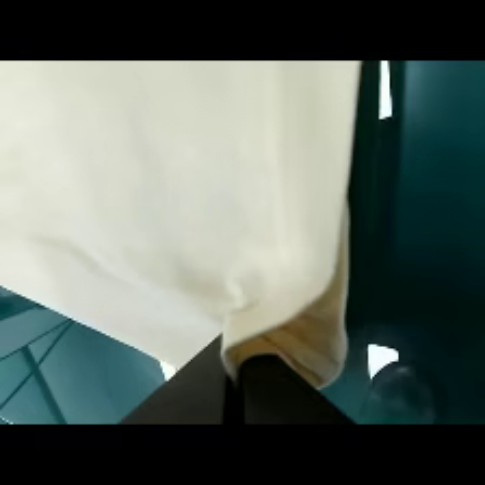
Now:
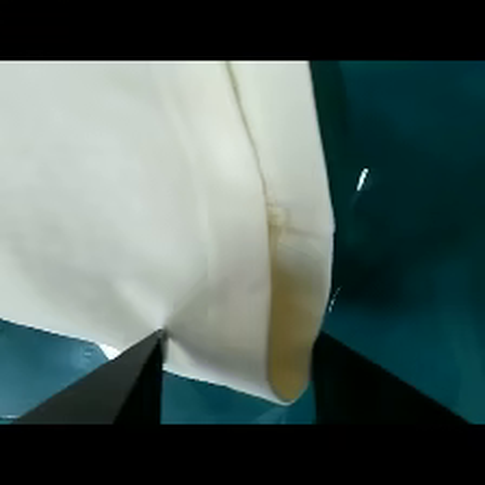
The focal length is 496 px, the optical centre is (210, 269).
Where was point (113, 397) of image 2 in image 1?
on the gripper
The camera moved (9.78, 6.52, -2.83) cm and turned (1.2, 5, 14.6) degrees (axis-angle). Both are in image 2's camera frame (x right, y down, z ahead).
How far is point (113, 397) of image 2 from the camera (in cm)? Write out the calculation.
Match in image 1: it moves with the camera, so can't triangulate
Estimated depth ≈ 11.7 cm
